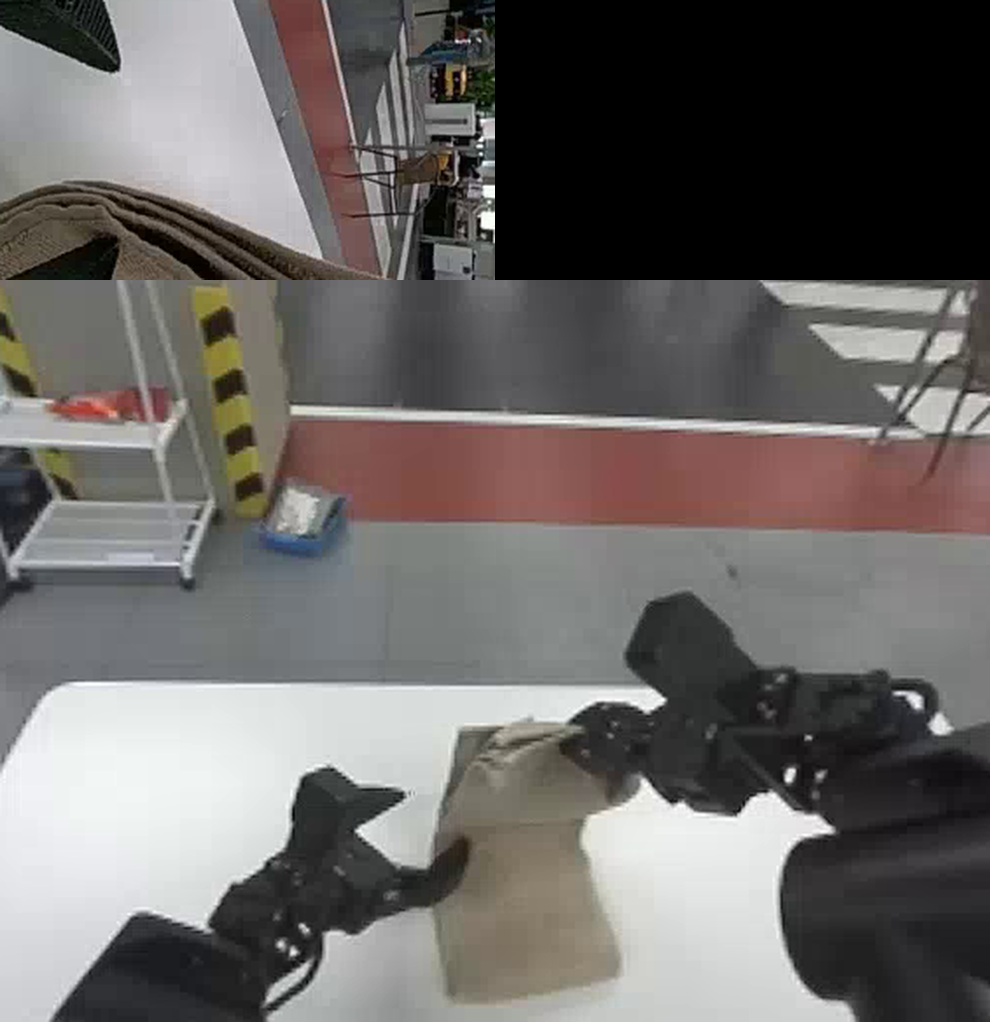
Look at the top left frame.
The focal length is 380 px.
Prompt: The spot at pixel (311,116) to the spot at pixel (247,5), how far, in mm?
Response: 1023 mm

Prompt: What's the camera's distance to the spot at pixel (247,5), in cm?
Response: 194.0 cm

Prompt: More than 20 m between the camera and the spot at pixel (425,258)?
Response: no

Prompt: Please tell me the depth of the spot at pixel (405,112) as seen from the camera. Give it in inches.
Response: 231.2 in

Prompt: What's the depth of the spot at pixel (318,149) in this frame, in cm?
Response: 283.9 cm

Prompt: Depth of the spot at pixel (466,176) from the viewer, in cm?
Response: 838.8 cm

